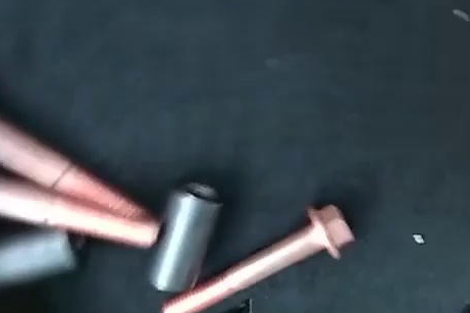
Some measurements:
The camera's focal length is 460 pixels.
<question>If someone said the grey sleeve seen at (183, 237) is to the right of the copper bolt seen at (259, 264) in this photo, would they be wrong? Return JSON.</question>
<answer>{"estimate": "yes"}</answer>
<question>If the image is given a quarter turn counterclockwise, would the copper bolt seen at (259, 264) end up below or above the grey sleeve seen at (183, 237)? Return JSON.</question>
<answer>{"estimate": "above"}</answer>
